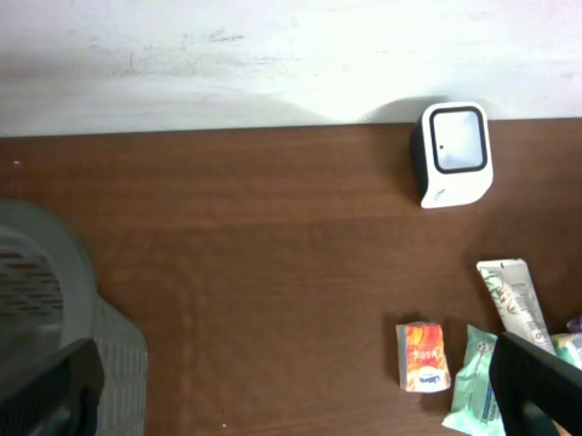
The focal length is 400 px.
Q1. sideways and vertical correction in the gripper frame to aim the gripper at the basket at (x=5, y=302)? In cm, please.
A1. It's 28.7 cm left and 17.0 cm down.

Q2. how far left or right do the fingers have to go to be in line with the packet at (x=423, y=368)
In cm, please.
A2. My estimate is 14.8 cm right.

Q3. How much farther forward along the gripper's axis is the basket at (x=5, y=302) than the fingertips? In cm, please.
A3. 23.6 cm ahead.

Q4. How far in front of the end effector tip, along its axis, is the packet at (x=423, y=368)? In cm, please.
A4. 26.5 cm more.

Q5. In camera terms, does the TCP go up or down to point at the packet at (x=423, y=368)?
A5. Down, in the camera frame.

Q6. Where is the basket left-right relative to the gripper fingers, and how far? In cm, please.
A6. Close to 28.7 cm left.

